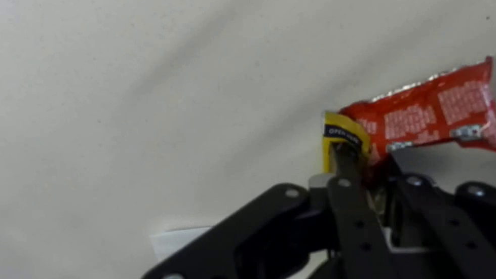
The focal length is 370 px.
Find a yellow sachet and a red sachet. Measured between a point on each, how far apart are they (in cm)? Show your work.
Yellow sachet: at (346, 128), depth ~ 15.8 cm
Red sachet: at (438, 108), depth ~ 14.5 cm
Gap in the image plane ~ 3.5 cm
Depth gap = 15.8 - 14.5 = 1.3 cm
Distance = sqrt(gap in the image plane**2 + depth gap**2) = sqrt(3.5**2 + 1.3**2) = 3.7 cm
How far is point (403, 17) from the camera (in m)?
0.148
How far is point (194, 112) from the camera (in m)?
0.171
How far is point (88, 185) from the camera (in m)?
0.192
